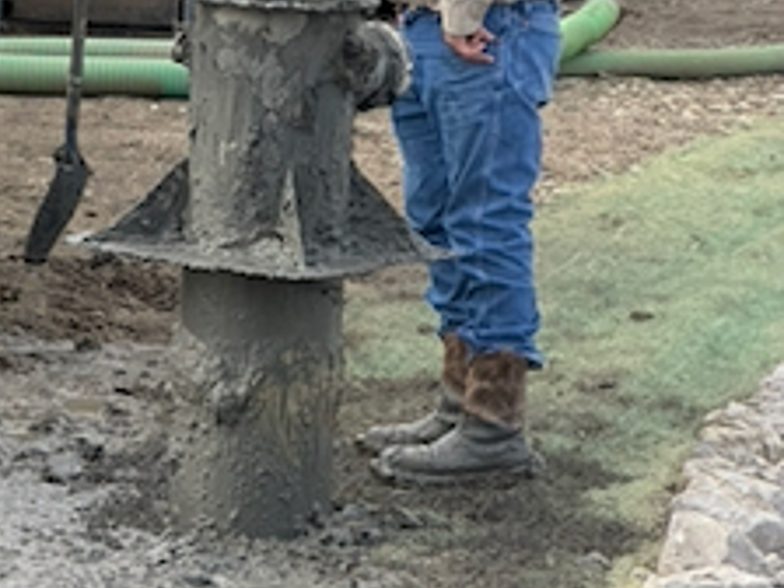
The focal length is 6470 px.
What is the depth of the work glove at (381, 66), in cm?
1250.0
